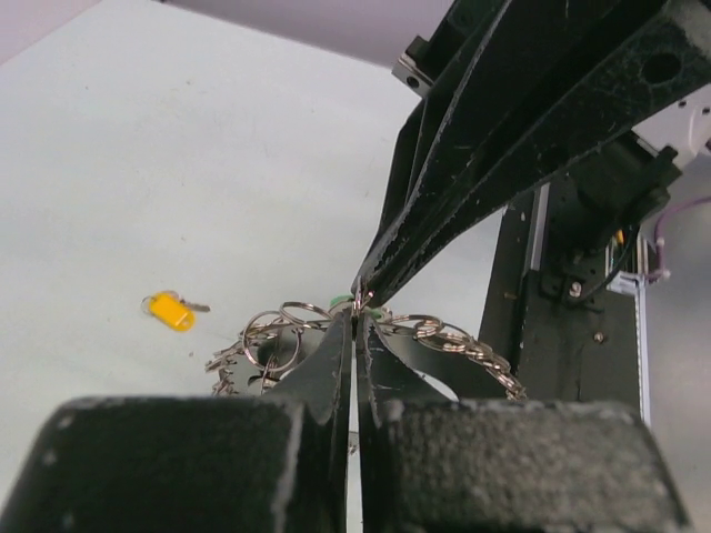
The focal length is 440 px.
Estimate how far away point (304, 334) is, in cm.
17.9
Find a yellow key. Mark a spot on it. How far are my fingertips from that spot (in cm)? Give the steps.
Where the fingertips would meet: pixel (353, 321), depth ≈ 14.9 cm
Yellow key: pixel (167, 305), depth ≈ 40.8 cm
Ahead = object depth - fingertip depth = 40.8 - 14.9 = 25.9 cm
Right of the fingertips ≈ -17.9 cm
Down from the fingertips ≈ 1.6 cm
Distance = sqrt(ahead^2 + right^2 + down^2) = sqrt(25.9^2 + (-17.9)^2 + 1.6^2) = 31.5 cm
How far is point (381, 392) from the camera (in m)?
0.081
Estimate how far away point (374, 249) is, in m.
0.160
